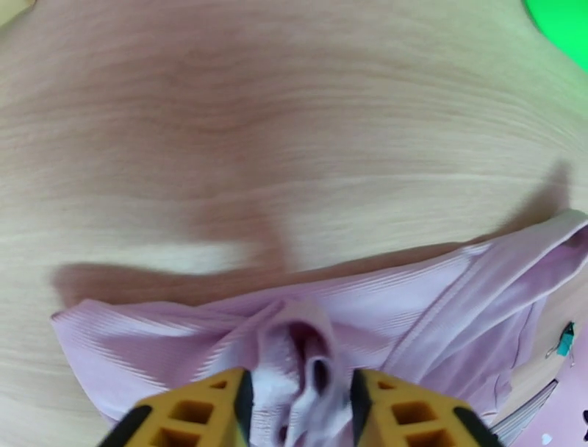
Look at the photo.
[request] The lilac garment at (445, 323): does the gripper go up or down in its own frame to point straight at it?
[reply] down
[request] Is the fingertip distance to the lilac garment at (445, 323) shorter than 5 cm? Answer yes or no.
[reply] no
